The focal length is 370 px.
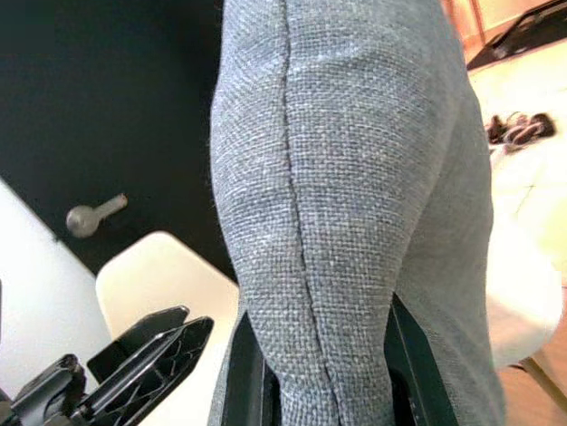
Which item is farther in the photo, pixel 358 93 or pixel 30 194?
pixel 30 194

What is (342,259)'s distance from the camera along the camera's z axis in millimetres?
62

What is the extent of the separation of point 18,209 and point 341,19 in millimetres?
1008

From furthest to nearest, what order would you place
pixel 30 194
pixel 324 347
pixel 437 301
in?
pixel 30 194
pixel 437 301
pixel 324 347

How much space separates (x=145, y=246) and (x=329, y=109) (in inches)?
34.09

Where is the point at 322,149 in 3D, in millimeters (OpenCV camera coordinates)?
(7, -11, 65)

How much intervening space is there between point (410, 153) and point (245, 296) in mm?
42

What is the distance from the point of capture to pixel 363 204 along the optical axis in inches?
2.53

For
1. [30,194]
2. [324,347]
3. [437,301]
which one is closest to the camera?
[324,347]

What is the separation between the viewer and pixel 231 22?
8.3cm

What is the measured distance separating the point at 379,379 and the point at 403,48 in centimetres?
6.5

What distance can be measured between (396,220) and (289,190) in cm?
2.1

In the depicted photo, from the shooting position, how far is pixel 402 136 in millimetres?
70

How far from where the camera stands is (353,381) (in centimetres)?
6.1

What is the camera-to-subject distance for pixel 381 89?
70 millimetres

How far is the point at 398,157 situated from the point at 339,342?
0.115 ft

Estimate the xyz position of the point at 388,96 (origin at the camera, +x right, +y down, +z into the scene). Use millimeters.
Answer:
(20, -22, 70)

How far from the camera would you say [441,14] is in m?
0.102

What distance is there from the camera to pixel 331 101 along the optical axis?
0.067m

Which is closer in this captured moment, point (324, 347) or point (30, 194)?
point (324, 347)

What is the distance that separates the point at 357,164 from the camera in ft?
0.214

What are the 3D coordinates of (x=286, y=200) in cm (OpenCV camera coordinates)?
(0.1, -0.2, 6.4)
